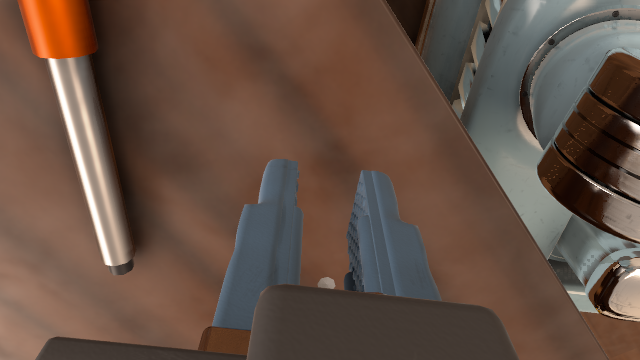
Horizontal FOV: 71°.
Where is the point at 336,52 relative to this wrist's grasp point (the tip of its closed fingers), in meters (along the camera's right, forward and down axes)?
(0.005, 0.018, -0.057)

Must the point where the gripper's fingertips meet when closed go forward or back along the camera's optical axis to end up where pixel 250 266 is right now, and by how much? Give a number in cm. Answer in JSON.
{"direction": "back", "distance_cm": 5.6}

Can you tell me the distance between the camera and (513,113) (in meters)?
0.501

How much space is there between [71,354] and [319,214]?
15.5 centimetres

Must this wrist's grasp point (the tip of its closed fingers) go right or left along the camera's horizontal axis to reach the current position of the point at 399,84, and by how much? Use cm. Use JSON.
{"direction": "right", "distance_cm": 3.1}

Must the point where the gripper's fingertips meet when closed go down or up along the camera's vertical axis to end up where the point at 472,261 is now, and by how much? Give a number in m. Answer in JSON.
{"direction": "down", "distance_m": 0.036}

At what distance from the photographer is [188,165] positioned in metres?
0.203

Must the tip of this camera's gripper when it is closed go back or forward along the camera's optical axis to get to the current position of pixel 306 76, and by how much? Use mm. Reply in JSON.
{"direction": "forward", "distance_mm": 23}

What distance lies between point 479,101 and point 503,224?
0.324 m

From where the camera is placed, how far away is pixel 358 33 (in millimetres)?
173

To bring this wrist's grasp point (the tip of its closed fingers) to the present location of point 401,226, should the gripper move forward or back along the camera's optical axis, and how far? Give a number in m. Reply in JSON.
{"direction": "back", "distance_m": 0.034}

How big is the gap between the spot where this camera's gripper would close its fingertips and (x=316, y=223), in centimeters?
6.4

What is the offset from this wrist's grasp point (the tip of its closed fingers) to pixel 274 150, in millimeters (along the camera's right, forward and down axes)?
(-22, 41, -20)

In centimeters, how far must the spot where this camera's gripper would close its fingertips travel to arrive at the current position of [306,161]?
4.7

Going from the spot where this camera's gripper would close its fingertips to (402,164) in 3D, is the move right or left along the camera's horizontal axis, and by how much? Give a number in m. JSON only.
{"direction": "right", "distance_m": 0.036}

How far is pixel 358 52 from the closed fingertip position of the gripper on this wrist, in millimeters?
62

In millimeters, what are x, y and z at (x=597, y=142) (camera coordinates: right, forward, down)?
(192, 309, -26)

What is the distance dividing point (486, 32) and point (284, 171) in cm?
69.9

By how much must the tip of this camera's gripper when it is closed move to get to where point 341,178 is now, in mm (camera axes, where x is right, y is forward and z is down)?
(9, 48, -7)

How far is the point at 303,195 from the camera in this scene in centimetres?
21.1
